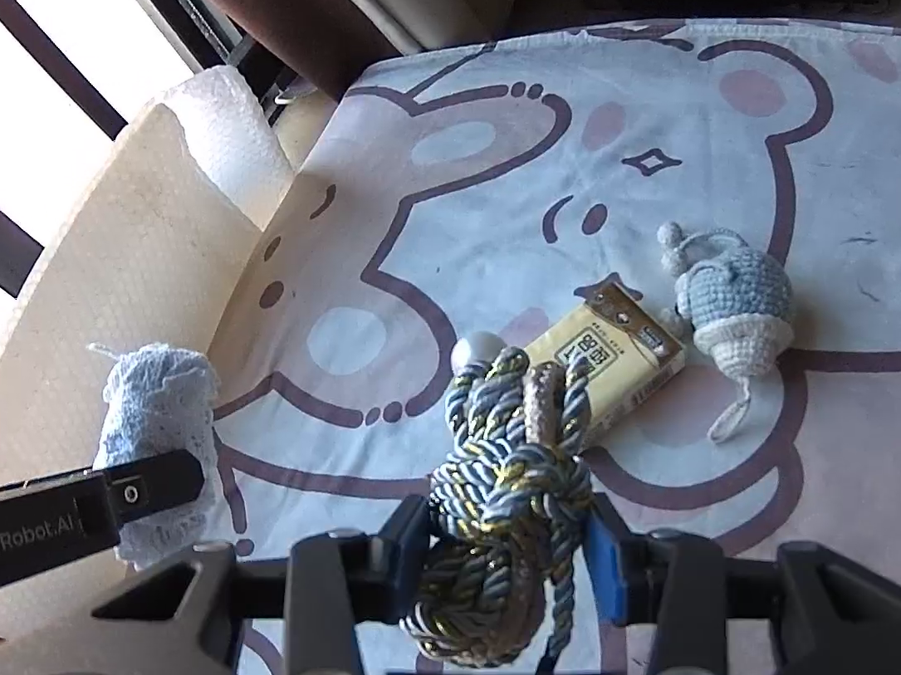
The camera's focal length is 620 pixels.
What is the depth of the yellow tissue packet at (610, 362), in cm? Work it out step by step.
True size ≈ 5.7 cm
Opposite edges: (568, 312), (643, 401)
Size in the image = √((643 - 568)² + (401 - 312)²) = 116 px
Distance from the camera = focal length × true size / size in the image = 620 × 5.7 / 116 = 30.5 cm
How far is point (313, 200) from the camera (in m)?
0.470
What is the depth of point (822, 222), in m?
0.310
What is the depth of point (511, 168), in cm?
40.7
